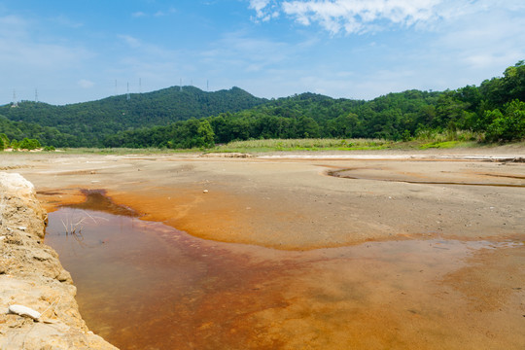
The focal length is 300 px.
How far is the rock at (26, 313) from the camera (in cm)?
238.1
